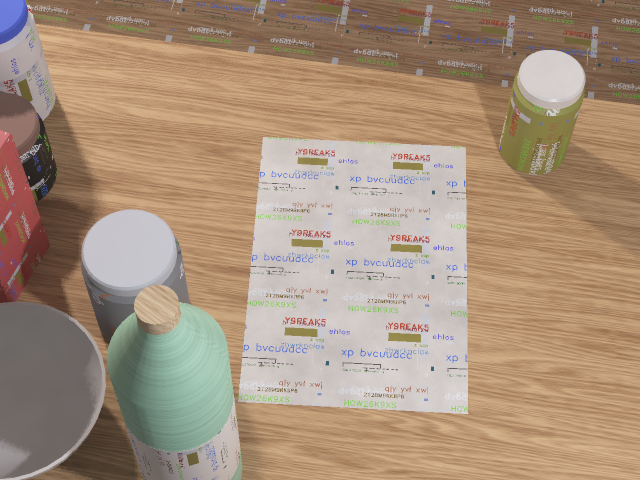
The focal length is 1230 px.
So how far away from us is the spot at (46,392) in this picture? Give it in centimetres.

roughly 112.6cm

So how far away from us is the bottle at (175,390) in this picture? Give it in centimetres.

roughly 86.4cm

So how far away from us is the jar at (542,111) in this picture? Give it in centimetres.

roughly 116.7cm

